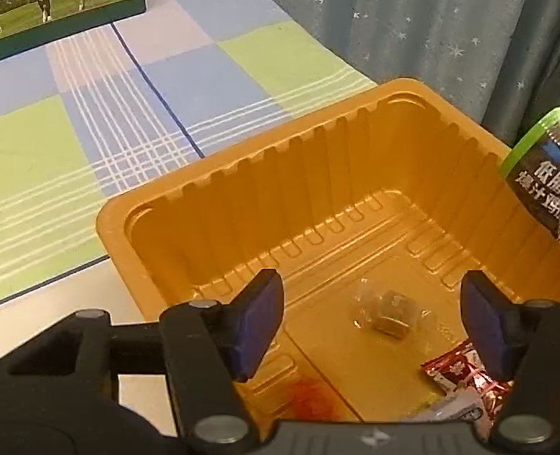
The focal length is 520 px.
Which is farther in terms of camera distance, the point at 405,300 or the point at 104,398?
the point at 405,300

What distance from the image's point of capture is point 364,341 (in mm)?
276

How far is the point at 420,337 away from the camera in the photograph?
0.277 meters

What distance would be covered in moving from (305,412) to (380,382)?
0.043 metres

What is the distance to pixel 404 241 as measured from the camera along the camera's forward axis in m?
0.318

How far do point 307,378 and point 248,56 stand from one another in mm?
289

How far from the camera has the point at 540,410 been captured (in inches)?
2.46

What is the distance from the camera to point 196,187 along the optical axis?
261mm

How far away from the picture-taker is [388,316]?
27.3 cm

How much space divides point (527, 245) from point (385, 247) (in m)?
0.087

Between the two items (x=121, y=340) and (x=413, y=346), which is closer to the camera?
(x=121, y=340)

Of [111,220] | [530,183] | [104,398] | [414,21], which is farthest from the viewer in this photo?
[414,21]

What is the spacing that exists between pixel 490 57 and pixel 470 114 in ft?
0.549

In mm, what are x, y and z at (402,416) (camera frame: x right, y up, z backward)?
(58, -98, -248)

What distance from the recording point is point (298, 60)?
0.436 m

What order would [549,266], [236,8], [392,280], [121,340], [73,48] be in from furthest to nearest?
[236,8]
[73,48]
[392,280]
[549,266]
[121,340]

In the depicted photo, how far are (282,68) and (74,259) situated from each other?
0.237 meters

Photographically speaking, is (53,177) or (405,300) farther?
(53,177)

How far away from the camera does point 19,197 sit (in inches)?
13.00

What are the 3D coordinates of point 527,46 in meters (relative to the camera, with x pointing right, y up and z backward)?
(0.638, 0.466, -1.179)

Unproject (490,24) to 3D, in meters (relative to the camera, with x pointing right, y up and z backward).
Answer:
(0.449, 0.438, -0.996)

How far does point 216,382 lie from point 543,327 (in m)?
0.059

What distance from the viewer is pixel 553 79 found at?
1.187 meters
